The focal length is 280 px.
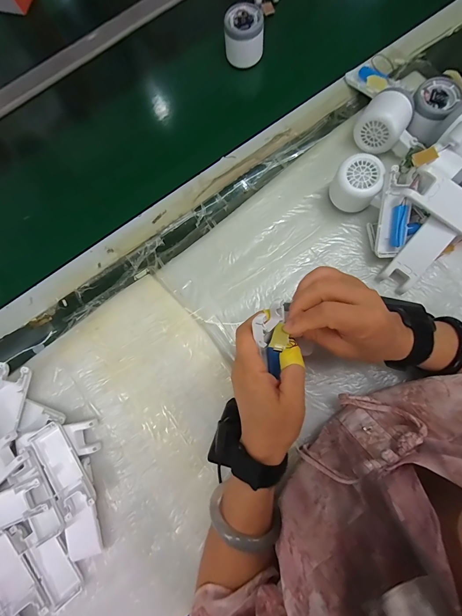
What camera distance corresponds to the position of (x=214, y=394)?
1.166 ft

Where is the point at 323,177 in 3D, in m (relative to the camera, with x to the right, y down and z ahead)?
(0.132, -0.186, 0.404)

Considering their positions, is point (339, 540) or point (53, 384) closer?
point (339, 540)

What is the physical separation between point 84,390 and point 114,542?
0.584 feet

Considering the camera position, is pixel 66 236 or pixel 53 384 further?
pixel 66 236

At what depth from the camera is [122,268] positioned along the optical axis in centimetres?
40.7

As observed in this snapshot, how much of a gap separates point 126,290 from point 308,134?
345mm

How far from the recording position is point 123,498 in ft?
1.106

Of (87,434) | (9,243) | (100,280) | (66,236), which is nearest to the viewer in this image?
(87,434)

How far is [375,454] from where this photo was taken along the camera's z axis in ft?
0.846

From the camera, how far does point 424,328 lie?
0.933ft

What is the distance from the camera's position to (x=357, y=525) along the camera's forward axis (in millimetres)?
219

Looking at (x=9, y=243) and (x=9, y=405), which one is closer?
(x=9, y=405)

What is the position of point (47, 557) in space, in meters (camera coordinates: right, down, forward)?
(-0.214, 0.290, 0.330)

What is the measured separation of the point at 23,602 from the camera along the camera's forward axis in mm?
318

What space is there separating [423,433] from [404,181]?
0.953 ft

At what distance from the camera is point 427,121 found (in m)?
0.364

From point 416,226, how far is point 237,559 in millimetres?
421

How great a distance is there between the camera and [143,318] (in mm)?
377

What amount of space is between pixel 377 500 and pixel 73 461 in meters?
0.325

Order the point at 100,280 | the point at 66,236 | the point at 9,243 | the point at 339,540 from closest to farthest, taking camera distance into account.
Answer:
the point at 339,540
the point at 100,280
the point at 9,243
the point at 66,236

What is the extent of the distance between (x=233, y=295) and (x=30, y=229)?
61.7 centimetres

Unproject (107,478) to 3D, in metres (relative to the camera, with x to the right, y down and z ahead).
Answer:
(-0.151, 0.209, 0.348)
